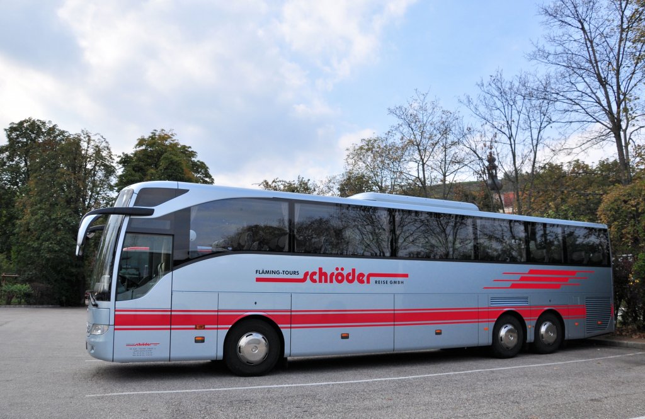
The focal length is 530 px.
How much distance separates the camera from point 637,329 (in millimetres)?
16750

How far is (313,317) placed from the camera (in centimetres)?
1027

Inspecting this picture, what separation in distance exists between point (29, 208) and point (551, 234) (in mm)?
36365

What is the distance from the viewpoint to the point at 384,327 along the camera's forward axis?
11.1 meters

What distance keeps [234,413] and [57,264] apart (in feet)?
118

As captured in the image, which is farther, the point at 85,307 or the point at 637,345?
the point at 85,307

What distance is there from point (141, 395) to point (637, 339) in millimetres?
14434

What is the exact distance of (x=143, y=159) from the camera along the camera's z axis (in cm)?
3966

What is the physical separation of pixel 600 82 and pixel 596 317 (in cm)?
920

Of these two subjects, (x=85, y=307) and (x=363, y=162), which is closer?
(x=363, y=162)

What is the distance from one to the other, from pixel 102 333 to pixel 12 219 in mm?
45152

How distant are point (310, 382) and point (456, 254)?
4.93 metres

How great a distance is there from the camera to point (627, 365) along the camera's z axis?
11.6m

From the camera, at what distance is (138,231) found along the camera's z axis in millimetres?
8977

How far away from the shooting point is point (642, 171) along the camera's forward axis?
1470cm

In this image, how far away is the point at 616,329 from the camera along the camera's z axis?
17.3m

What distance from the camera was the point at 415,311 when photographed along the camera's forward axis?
11.5 metres

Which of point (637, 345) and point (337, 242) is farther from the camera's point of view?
point (637, 345)

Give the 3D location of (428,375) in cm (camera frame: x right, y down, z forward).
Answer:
(201, 316, 1008)

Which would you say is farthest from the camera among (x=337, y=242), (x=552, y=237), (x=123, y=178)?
(x=123, y=178)

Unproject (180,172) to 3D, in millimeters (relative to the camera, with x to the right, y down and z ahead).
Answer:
(-10154, -2612, 37875)

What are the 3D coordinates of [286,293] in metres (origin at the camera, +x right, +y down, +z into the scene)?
(-0.67, 1.58, 10.00)

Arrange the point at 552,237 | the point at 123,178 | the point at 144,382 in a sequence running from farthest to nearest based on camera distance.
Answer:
1. the point at 123,178
2. the point at 552,237
3. the point at 144,382
